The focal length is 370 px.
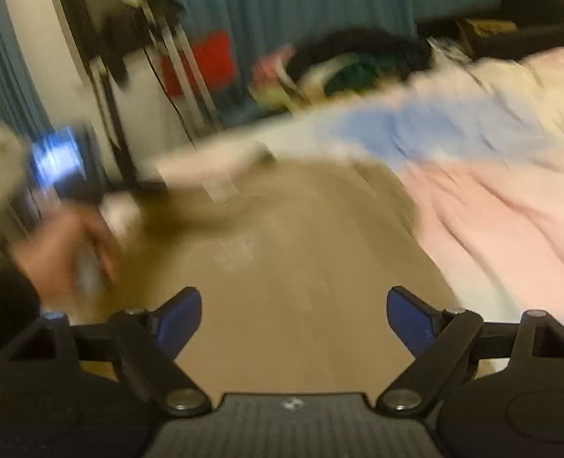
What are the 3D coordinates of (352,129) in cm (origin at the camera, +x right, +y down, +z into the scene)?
(13.0, -18.1, 65.3)

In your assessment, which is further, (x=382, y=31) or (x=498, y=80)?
(x=382, y=31)

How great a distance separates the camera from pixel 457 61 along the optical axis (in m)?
1.27

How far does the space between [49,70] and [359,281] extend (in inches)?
79.03

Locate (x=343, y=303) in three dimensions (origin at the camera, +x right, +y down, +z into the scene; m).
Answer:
(0.060, 0.074, 0.357)

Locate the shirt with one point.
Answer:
(289, 253)

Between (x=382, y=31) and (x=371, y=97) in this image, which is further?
(x=382, y=31)

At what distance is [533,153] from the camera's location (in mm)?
458

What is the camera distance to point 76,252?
1.087 ft

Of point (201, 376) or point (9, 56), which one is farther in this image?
point (9, 56)

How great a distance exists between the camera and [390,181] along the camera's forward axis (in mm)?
470

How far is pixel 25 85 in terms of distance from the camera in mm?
1507

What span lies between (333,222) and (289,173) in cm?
12.8

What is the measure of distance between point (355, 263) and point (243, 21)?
1526mm

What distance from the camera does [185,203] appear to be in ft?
1.78

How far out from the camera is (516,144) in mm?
486

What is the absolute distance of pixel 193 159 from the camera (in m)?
0.77

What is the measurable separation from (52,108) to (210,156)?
1.54 metres
